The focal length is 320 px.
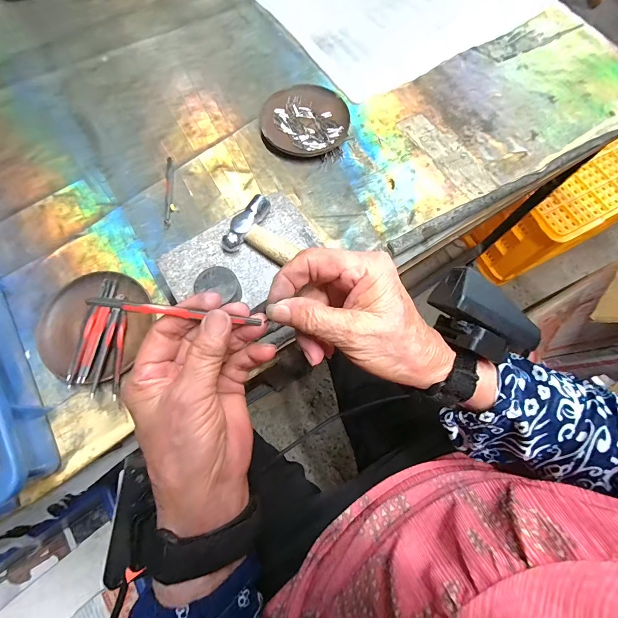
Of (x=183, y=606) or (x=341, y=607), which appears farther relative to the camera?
(x=341, y=607)

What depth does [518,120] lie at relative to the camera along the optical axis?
0.455 m

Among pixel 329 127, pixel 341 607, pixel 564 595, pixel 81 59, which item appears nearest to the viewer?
pixel 564 595

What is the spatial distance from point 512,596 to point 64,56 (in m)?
0.765

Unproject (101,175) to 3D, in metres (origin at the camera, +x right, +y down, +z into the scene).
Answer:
(-0.261, -0.168, 0.408)

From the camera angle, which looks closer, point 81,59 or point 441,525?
point 441,525

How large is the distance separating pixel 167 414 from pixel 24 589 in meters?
0.553

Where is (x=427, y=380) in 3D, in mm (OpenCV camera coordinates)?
(74, 44, 202)

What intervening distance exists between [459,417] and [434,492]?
0.081m

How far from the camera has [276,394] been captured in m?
0.851

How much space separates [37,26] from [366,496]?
79.4 centimetres

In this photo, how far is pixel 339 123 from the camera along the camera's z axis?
0.427m

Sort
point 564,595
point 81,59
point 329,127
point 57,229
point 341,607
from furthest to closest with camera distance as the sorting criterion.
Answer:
1. point 81,59
2. point 329,127
3. point 57,229
4. point 341,607
5. point 564,595

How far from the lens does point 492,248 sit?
0.963 metres

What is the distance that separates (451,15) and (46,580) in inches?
41.14

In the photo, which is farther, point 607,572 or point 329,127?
point 329,127

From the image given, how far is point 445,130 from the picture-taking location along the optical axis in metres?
0.446

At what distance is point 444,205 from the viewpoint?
1.331 feet

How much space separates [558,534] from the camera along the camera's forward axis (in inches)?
7.11

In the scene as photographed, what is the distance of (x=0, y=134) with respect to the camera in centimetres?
41.7

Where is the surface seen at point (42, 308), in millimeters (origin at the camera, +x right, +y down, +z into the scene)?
(-292, -1, 355)

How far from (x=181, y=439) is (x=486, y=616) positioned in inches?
6.95

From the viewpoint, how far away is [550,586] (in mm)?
156
